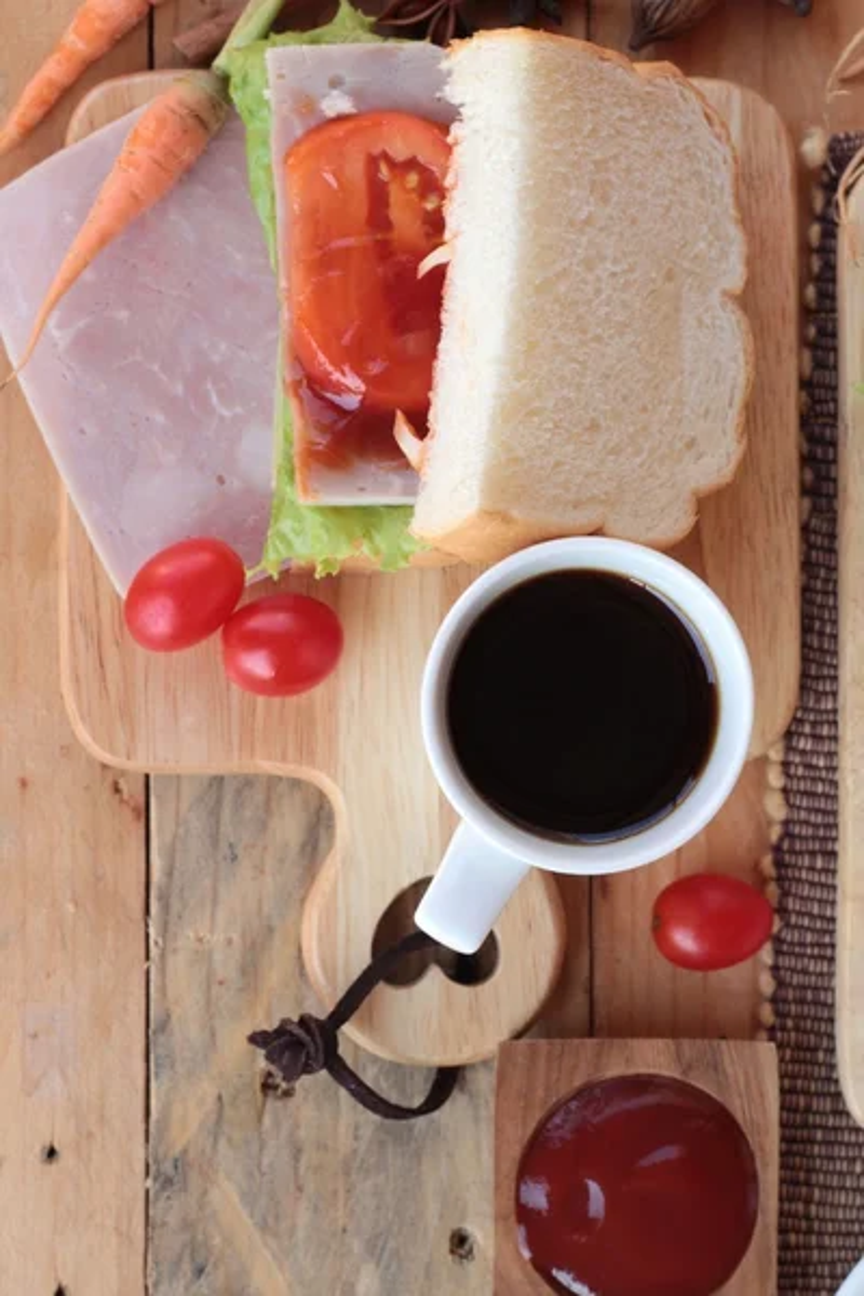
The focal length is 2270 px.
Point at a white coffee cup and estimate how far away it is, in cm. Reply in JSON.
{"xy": [519, 847], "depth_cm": 49.5}
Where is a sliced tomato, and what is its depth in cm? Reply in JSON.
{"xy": [368, 258], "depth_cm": 53.6}
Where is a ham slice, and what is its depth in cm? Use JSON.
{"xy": [292, 117], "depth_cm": 54.6}
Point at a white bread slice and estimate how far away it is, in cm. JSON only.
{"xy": [584, 303], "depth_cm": 50.9}
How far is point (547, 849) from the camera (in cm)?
49.7
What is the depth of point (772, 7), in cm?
57.5
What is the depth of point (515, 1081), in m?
0.556
